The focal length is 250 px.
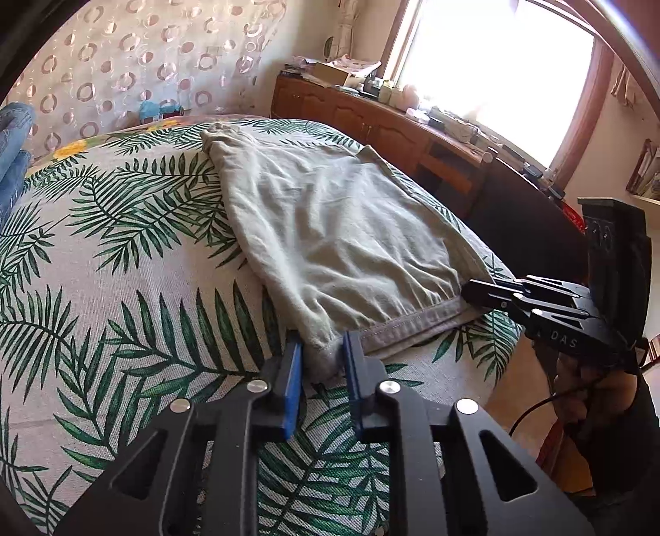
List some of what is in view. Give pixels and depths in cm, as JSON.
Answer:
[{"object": "leaf-print bedspread", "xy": [124, 246], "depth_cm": 13.4}, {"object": "long wooden cabinet", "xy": [370, 120], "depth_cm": 125.2}]

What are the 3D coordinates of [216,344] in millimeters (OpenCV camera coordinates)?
(-53, 32, 116)

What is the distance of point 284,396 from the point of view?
0.241 feet

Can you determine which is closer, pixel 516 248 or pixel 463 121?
pixel 516 248

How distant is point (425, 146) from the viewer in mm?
1093

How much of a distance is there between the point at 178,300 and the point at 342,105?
1.647 metres

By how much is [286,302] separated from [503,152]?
155.3 cm

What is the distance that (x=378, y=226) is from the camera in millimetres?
195

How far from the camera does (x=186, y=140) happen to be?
0.259 m

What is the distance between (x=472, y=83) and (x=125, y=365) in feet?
6.292

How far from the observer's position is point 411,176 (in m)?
1.218

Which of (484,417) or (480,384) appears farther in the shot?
(480,384)

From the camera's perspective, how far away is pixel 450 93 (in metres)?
1.217

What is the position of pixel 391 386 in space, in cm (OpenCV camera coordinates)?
(2.2, 3.5, 7.5)

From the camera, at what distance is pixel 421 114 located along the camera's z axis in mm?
1162

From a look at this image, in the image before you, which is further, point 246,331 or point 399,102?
point 399,102

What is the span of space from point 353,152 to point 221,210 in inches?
8.54

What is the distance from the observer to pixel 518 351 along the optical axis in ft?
0.552
